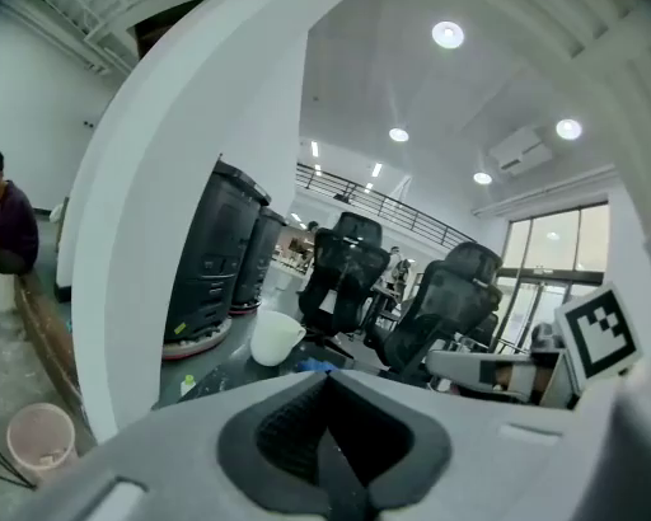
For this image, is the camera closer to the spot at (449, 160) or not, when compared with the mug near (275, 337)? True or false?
false
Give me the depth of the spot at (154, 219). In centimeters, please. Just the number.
38.5
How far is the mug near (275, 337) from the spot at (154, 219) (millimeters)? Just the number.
424
